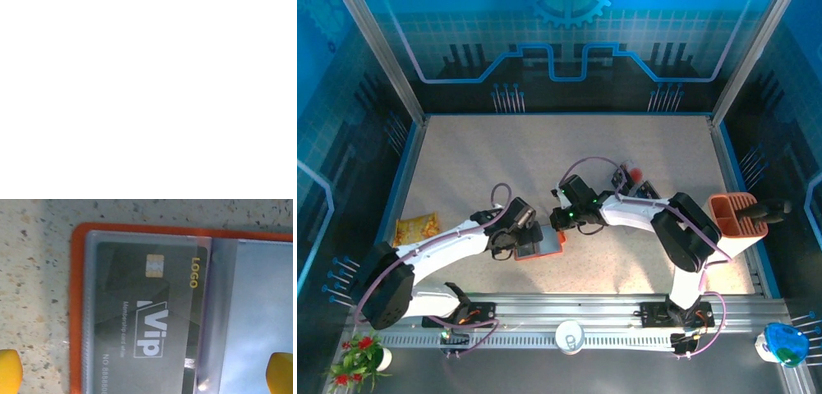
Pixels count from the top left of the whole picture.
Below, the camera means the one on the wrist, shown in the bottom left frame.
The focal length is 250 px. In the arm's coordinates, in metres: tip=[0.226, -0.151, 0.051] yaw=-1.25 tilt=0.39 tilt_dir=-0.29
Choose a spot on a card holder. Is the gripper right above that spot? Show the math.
Card holder: at (203, 319)
Spot straight below the gripper: (129, 333)
Error right in the image ~ 0.039 m
Error up in the image ~ 0.004 m
Image right, in the arm's axes = (cos(yaw), sin(yaw)) = (cos(-1.25), sin(-1.25)) = (0.315, -0.949)
Image up, in the arm's axes = (-sin(yaw), cos(yaw)) = (0.949, 0.315)
Move = error right * image right + error up * image up = 0.039 * (0.315, -0.949) + 0.004 * (0.949, 0.315) = (0.016, -0.036) m
New position = tip + move = (0.226, -0.151) + (0.016, -0.036) = (0.242, -0.187) m
Distance to move = sqrt(0.016**2 + (-0.036)**2) = 0.039 m
Lined up (within 0.02 m)? 0.039 >= 0.02, so no
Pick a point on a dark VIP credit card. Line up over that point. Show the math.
Dark VIP credit card: at (146, 325)
Spot straight below the gripper: (129, 333)
Error right in the image ~ 0.009 m
Error up in the image ~ 0.003 m
Image right, in the arm's axes = (cos(yaw), sin(yaw)) = (cos(-1.25), sin(-1.25)) = (0.315, -0.949)
Image up, in the arm's axes = (-sin(yaw), cos(yaw)) = (0.949, 0.315)
Move = error right * image right + error up * image up = 0.009 * (0.315, -0.949) + 0.003 * (0.949, 0.315) = (0.006, -0.008) m
New position = tip + move = (0.226, -0.151) + (0.006, -0.008) = (0.232, -0.159) m
Distance to move = sqrt(0.006**2 + (-0.008)**2) = 0.010 m
Lined up to begin with (within 0.02 m)? 0.010 < 0.02, so yes
